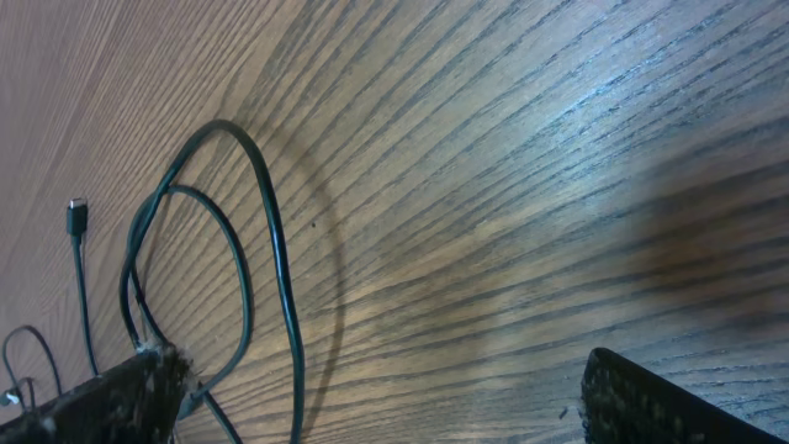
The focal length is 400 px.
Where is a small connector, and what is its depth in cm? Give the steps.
Position in the image: (78, 205)
Edge pixels: (77, 199), (77, 236)
Apparent size = 236 - 199 = 37 px
Actual size ≈ 2.9 cm
Depth = focal length · actual size / apparent size = 400 · 2.9 / 37 = 31.4 cm
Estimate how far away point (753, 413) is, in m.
0.105
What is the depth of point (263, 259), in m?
0.203
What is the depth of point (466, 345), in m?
0.148
